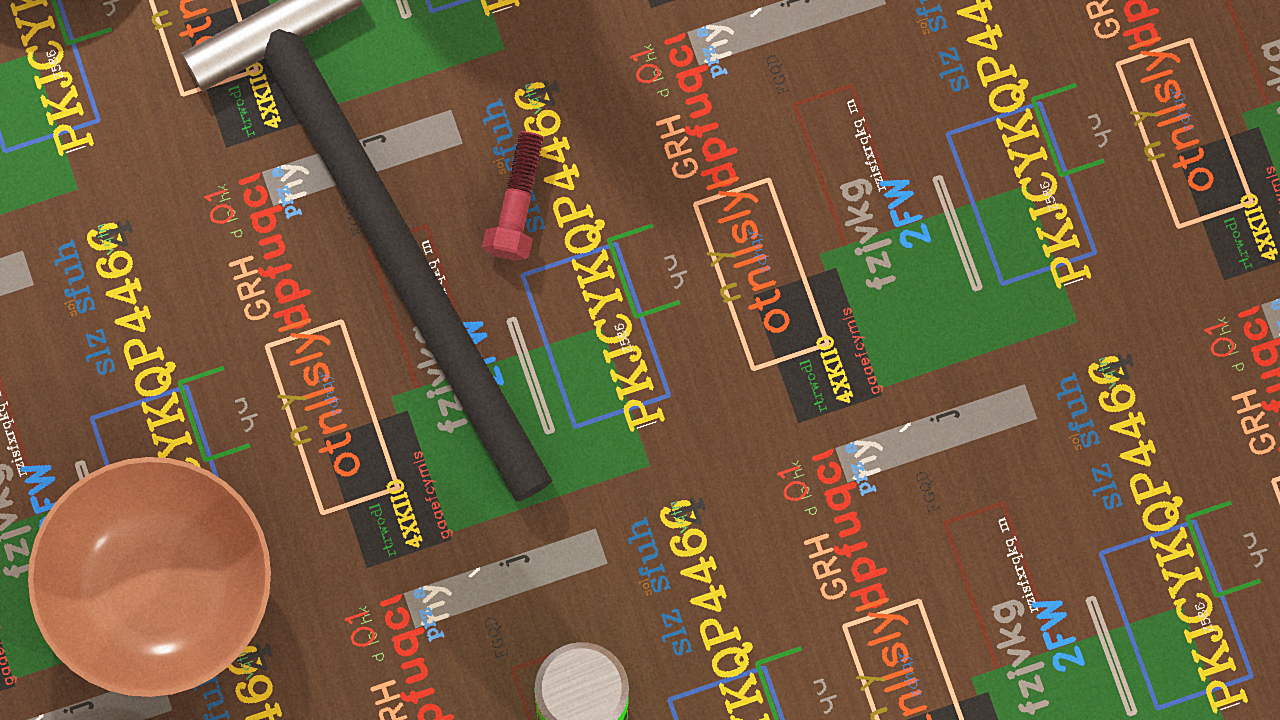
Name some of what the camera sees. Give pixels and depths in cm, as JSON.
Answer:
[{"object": "bolt", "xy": [516, 203], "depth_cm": 292.9}]

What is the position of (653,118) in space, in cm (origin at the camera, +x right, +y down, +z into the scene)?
(0.8, -14.6, 296.1)

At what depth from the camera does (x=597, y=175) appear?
116.27 inches

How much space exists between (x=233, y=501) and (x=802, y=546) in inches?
13.31

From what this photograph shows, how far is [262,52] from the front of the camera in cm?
294.7

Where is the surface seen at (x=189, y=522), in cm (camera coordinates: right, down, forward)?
(-26.7, 9.6, 289.9)

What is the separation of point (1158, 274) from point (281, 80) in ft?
1.770

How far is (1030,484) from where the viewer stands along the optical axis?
291.8cm

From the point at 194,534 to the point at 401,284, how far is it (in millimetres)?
192

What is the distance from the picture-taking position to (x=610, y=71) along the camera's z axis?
2.966 meters

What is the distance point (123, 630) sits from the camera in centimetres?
289.1

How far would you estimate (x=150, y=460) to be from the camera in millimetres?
2862

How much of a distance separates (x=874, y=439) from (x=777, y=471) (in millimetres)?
61

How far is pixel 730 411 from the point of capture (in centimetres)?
292.5

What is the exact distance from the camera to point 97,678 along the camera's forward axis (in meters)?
2.848
